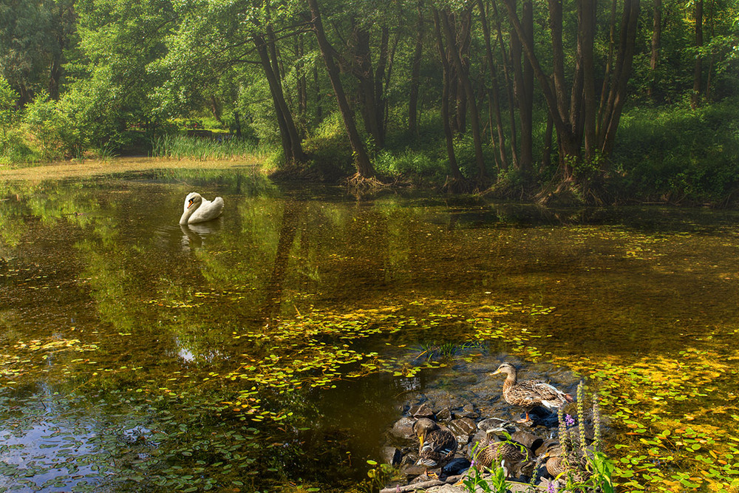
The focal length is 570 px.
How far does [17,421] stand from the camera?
434cm

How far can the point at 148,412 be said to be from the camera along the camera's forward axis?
4500mm

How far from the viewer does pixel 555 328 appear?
6316mm

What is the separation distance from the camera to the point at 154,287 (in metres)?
8.04

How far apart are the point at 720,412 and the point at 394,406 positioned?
252 centimetres

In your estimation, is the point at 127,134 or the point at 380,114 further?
the point at 127,134

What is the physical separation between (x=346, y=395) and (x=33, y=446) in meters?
2.33

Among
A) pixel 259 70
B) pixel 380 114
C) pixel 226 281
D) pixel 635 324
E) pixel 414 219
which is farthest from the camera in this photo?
pixel 259 70

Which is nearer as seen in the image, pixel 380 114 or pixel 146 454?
pixel 146 454

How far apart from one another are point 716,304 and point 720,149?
8.83m

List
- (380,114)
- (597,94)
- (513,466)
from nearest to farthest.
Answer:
1. (513,466)
2. (597,94)
3. (380,114)

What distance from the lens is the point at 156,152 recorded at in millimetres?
33000

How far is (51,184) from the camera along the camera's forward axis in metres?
20.9

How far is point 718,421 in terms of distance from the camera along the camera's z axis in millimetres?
4246

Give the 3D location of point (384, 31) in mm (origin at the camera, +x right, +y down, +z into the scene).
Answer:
(585, -8306, 21906)

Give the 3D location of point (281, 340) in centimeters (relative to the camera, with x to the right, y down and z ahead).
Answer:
(-93, 100, 603)

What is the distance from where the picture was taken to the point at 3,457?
387 cm

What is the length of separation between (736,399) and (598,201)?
10698 millimetres

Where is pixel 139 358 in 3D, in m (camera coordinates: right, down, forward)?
(-2.27, 1.11, 5.59)

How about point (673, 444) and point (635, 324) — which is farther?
point (635, 324)

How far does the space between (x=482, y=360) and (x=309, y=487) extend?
2.43 meters

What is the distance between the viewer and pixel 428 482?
11.6ft

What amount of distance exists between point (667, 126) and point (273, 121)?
1793 cm
